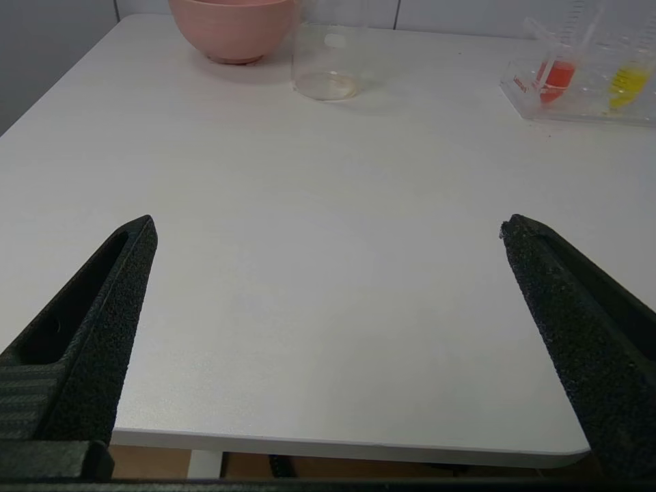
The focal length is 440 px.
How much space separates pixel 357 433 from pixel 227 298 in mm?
108

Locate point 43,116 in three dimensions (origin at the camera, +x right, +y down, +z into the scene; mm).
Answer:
(-268, -122, 392)

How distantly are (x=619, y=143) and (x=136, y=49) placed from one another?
1.743 feet

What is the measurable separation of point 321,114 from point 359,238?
6.88 inches

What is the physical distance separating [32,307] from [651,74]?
0.580 meters

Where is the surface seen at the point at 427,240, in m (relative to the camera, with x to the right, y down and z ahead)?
(0.070, -0.004, 0.321)

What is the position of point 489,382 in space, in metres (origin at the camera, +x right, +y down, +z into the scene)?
(0.087, 0.074, 0.244)

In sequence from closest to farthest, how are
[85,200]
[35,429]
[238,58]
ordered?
[35,429] < [85,200] < [238,58]

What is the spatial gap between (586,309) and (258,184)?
11.24 inches

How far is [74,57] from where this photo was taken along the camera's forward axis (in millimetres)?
660

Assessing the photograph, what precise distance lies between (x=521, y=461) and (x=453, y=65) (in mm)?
456

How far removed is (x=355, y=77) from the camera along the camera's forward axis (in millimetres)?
489

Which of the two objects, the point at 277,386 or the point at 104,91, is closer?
the point at 277,386

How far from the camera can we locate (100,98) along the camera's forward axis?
0.423m

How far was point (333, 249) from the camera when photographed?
304 mm

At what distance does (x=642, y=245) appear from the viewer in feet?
1.115

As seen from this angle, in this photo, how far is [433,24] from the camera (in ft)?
2.107

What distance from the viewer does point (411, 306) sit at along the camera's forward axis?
27.6cm

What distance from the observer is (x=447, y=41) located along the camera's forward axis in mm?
593

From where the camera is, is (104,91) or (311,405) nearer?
(311,405)

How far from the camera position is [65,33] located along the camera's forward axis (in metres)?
0.632

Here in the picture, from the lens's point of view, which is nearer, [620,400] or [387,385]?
[620,400]

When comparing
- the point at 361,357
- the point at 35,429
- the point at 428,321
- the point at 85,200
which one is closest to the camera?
the point at 35,429
